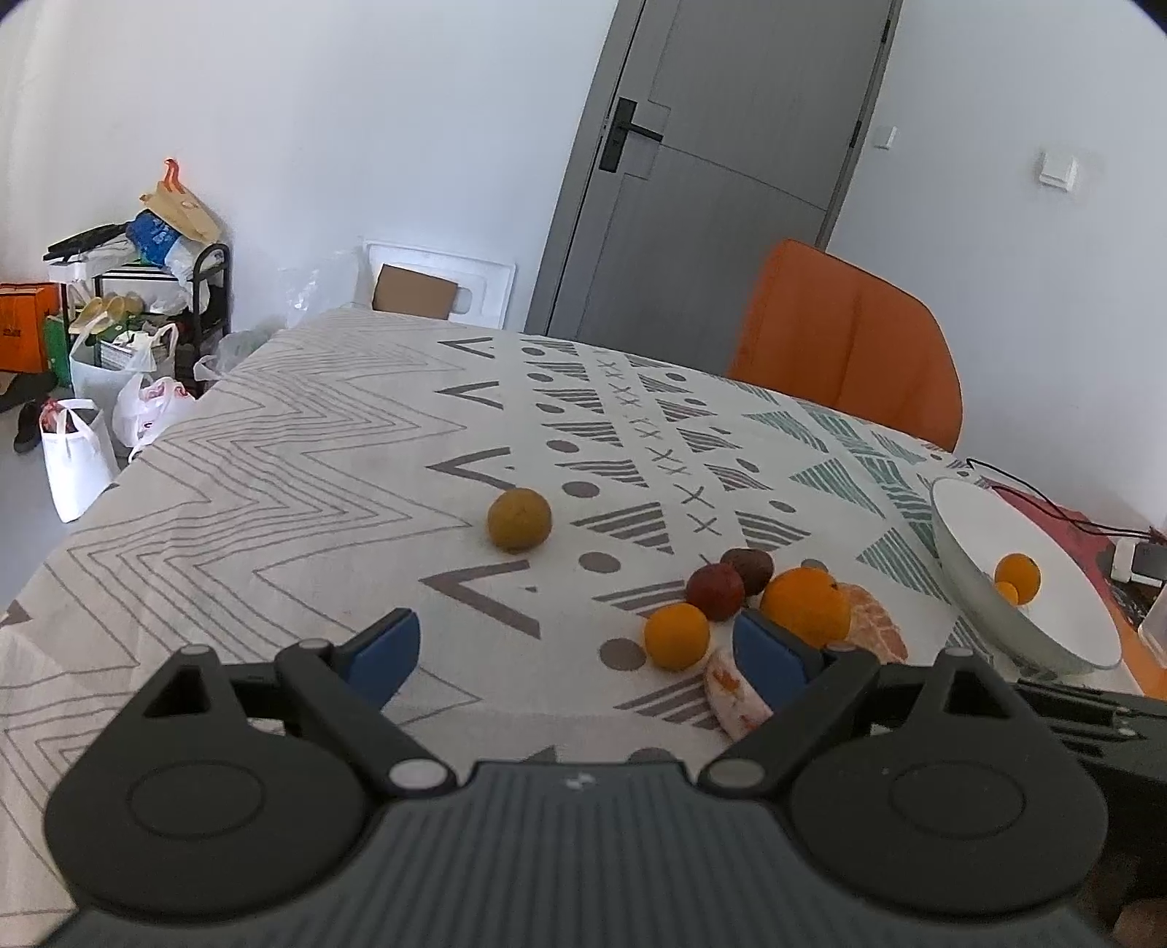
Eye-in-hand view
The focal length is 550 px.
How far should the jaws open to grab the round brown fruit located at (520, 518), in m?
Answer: About 0.03 meters.
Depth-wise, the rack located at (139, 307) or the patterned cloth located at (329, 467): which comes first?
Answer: The patterned cloth.
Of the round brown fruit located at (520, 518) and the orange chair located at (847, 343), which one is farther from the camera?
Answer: The orange chair.
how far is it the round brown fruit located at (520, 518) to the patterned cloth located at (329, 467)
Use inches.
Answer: About 4 inches.
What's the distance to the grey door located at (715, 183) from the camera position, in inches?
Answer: About 56 inches.
